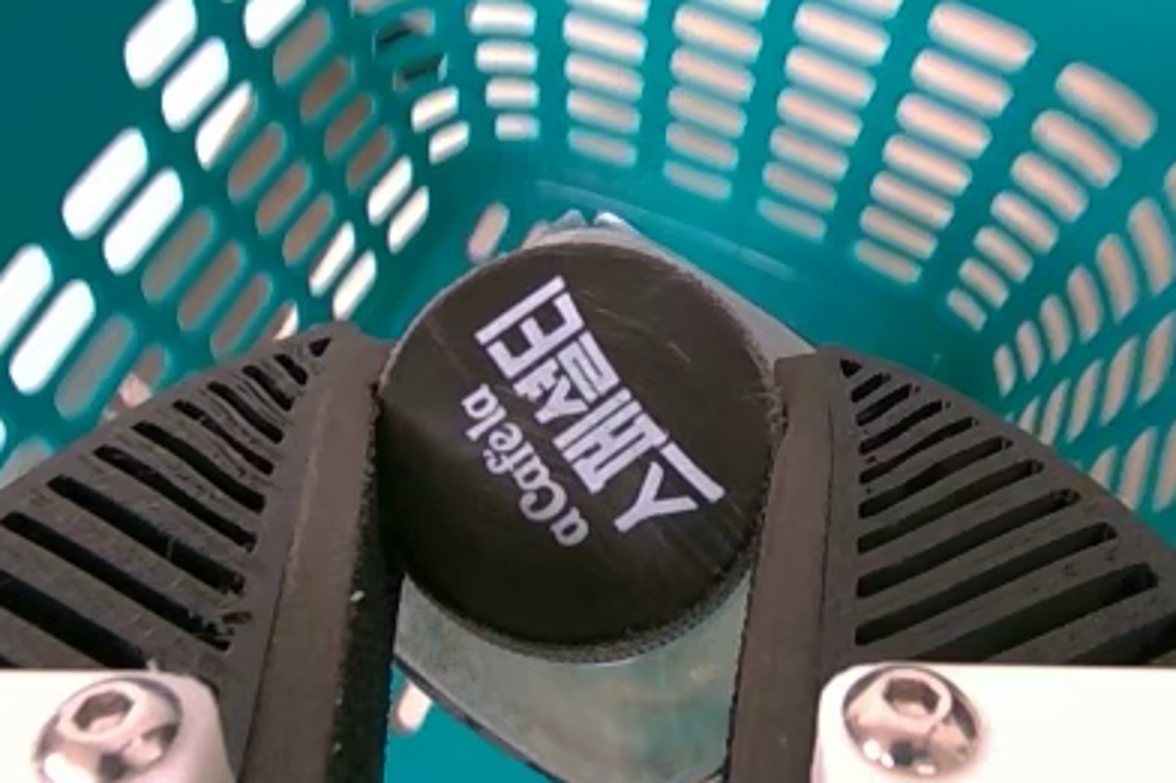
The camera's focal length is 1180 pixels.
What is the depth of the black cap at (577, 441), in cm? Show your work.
Real size ≈ 3.8 cm
Opposite edges: (577, 241), (577, 652)
Size in pixels = 652 - 241 = 411 px
Distance from the camera = focal length · real size / size in pixels = 1180 · 3.8 / 411 = 10.9 cm
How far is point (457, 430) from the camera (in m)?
0.110
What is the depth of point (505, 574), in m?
0.108
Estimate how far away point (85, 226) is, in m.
0.260
